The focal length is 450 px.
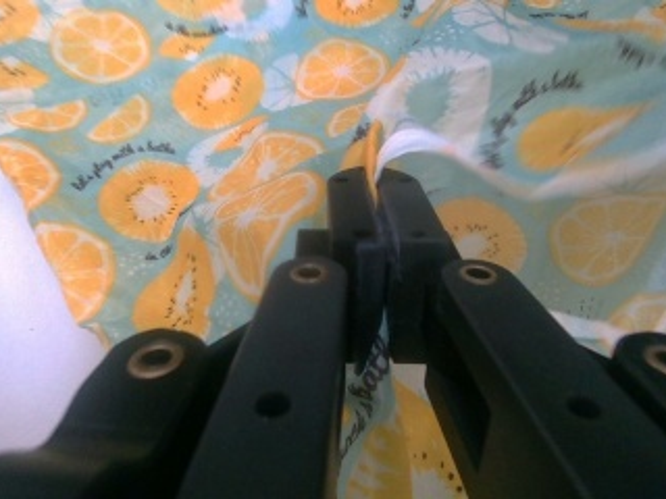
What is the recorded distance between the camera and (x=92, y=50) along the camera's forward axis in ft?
0.731

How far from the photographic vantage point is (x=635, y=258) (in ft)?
0.597

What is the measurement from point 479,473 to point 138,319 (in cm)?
14.9

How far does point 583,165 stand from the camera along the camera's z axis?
0.190 meters

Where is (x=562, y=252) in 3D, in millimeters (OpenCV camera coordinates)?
(94, 1, 183)

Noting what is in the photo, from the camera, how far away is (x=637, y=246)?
0.601ft

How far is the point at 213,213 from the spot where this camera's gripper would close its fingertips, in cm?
10.1

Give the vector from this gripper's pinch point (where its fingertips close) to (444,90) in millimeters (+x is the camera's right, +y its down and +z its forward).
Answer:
(41, -62, 80)

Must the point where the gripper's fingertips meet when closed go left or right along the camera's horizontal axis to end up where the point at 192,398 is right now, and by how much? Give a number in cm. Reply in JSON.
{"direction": "left", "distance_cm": 2.4}

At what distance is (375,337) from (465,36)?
0.154m

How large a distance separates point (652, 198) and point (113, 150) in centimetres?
24.1

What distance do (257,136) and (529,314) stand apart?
0.548 ft

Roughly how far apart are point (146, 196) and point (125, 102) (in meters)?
0.055

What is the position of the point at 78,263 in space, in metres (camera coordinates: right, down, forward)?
(-0.107, 0.006, 0.189)

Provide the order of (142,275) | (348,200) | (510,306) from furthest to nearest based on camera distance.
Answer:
(142,275) > (348,200) > (510,306)

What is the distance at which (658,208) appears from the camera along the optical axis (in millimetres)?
188

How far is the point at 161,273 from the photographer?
18.6 centimetres

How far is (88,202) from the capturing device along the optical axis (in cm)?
20.0

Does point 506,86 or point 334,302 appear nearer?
point 334,302

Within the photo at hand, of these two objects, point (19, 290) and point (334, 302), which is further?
point (19, 290)

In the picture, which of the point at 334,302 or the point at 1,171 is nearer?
the point at 334,302

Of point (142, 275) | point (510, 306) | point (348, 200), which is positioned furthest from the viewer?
point (142, 275)

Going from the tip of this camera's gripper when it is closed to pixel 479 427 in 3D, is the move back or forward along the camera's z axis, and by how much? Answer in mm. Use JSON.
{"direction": "back", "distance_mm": 36}

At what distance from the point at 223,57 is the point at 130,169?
74mm

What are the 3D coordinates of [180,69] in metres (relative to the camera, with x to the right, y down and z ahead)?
(-0.076, -0.090, 0.226)

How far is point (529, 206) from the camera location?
0.613 ft

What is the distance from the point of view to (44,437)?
0.580ft
